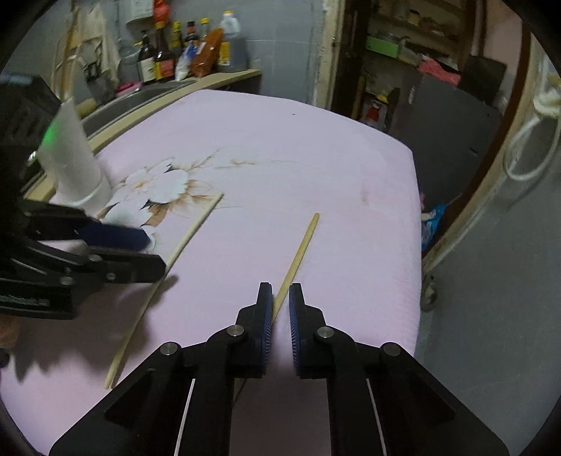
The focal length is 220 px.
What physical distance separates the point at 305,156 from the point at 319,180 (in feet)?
0.139

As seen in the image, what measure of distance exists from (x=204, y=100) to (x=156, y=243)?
33.7 centimetres

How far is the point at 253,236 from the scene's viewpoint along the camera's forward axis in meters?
0.165

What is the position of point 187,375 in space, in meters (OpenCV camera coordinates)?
(-0.033, 0.052, 0.062)

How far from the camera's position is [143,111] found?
1.186 feet

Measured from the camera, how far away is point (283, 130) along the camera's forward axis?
0.268 meters

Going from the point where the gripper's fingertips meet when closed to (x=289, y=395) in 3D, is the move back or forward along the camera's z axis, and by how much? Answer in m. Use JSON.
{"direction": "back", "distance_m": 0.033}

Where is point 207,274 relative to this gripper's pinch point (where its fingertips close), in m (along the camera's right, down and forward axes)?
(-0.051, -0.008, 0.014)

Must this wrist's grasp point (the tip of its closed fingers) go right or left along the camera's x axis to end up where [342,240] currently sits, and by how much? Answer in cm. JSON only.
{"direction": "right", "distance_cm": 4.9}

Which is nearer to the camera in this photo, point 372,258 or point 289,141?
point 372,258

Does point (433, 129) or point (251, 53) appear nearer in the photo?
point (251, 53)

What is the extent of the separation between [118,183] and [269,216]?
197 mm

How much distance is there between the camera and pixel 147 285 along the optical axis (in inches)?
5.31

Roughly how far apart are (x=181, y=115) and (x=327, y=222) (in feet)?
1.061

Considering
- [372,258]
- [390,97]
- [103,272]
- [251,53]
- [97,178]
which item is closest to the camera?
[103,272]

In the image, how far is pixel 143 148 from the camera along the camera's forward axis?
251mm

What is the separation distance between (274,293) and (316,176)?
13.0 centimetres

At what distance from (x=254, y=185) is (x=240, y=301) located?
4.43 inches

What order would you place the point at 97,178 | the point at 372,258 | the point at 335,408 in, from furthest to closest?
the point at 97,178 → the point at 372,258 → the point at 335,408

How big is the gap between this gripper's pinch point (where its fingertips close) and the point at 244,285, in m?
0.026

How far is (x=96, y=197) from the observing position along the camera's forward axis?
6.89 inches

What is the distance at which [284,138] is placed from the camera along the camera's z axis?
25.6 centimetres

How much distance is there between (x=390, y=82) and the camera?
1283 millimetres

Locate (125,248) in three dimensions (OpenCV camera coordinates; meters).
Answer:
(-0.123, 0.012, 0.142)

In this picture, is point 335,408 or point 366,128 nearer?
point 335,408

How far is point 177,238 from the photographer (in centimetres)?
16.2

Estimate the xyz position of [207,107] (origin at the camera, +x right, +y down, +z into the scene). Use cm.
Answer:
(-12.9, -23.0, 32.7)
